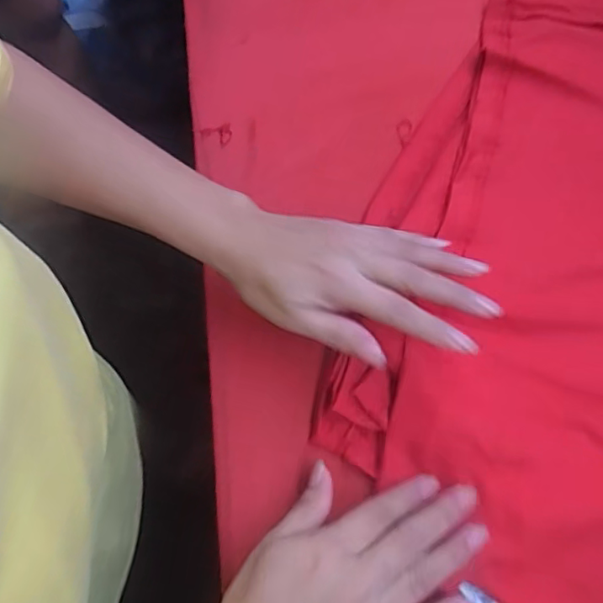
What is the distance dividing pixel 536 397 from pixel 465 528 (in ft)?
0.300

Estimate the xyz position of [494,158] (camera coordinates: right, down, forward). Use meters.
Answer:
(0.150, -0.114, 0.434)

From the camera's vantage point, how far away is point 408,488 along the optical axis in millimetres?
362

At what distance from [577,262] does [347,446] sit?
0.674 ft

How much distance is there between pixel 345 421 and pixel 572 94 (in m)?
0.322

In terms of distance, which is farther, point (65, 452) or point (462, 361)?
point (462, 361)

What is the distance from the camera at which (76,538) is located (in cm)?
29.9

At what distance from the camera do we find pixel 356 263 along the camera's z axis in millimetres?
337

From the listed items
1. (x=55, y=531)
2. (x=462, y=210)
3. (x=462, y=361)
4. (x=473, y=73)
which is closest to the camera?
(x=55, y=531)

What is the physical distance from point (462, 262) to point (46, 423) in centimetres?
24.7

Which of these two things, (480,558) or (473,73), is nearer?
(480,558)

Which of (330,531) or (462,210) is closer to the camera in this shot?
(330,531)

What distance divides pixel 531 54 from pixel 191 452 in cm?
97.8

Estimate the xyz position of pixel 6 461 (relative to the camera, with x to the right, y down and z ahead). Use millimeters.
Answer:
(-116, 60, 228)

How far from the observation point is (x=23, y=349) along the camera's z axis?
237 millimetres

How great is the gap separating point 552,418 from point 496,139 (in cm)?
21.2

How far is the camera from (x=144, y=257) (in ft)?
3.796

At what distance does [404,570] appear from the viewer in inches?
13.36

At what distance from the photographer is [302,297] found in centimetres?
33.5

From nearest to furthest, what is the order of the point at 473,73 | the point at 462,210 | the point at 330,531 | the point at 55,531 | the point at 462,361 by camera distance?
1. the point at 55,531
2. the point at 330,531
3. the point at 462,361
4. the point at 462,210
5. the point at 473,73

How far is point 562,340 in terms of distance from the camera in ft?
1.282

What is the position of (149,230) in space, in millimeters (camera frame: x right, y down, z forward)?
(-101, -49, 366)

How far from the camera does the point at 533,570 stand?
13.61 inches
